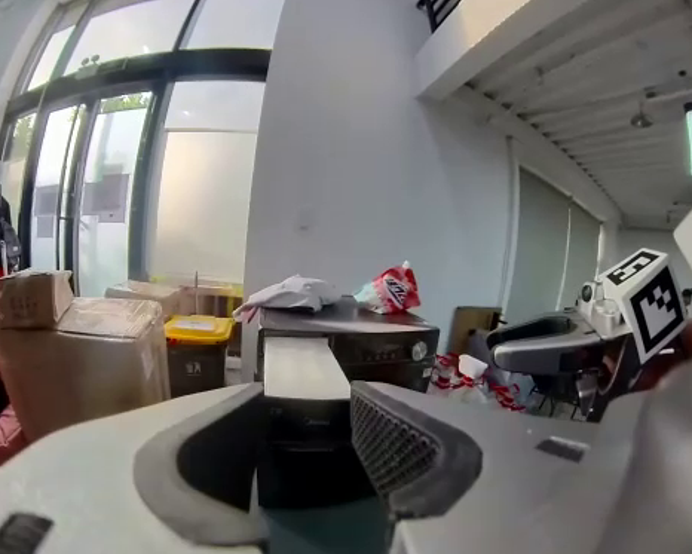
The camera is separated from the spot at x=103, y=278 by 1.212 m.
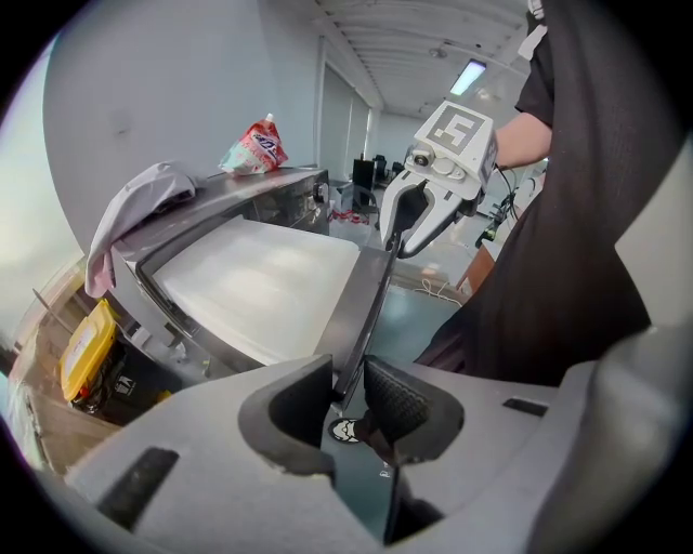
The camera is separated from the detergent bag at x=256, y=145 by 0.401 m.
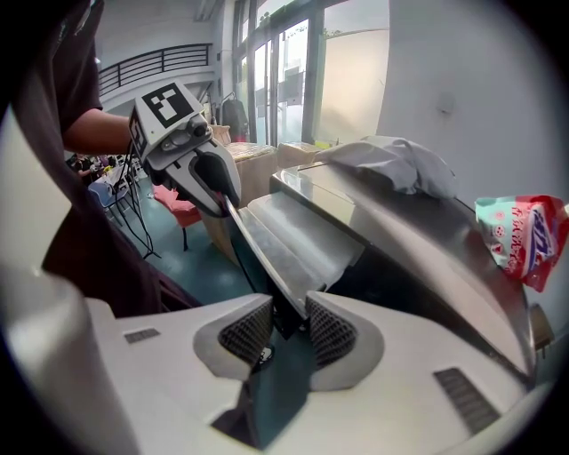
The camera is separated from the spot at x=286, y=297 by 0.099 m.
